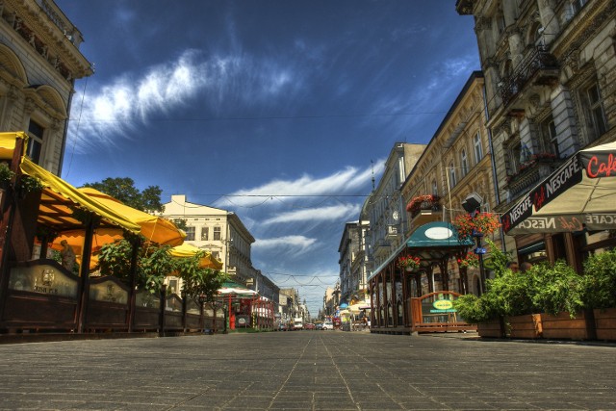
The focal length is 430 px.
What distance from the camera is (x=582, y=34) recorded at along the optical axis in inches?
522

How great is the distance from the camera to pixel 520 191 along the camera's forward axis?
662 inches

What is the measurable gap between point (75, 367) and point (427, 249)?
45.5ft

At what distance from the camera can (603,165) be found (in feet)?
17.9

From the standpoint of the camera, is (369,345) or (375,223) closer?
(369,345)

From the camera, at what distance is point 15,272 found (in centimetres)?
729

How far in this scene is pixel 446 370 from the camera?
3627 millimetres

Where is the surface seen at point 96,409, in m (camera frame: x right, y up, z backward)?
(-0.93, -0.90, -1.91)

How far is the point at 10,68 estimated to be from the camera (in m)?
16.7

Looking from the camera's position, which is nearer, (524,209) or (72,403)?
(72,403)

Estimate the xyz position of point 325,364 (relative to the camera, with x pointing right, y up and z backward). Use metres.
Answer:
(0.17, -1.56, -4.26)

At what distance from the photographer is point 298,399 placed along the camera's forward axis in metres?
2.24

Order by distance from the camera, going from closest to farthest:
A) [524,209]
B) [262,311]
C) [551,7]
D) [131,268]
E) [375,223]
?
[524,209] → [131,268] → [551,7] → [262,311] → [375,223]

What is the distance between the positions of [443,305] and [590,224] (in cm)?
795

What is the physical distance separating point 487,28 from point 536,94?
7103 mm

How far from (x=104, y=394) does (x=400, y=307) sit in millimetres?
17298

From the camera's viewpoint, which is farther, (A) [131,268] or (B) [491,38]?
(B) [491,38]

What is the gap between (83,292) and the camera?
361 inches

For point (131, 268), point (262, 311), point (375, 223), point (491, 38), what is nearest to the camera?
point (131, 268)

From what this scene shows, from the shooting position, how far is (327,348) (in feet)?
23.5

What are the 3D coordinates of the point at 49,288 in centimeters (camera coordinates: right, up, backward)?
(-484, -155, -813)

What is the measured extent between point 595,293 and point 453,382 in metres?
5.25

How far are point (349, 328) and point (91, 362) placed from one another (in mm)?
43827
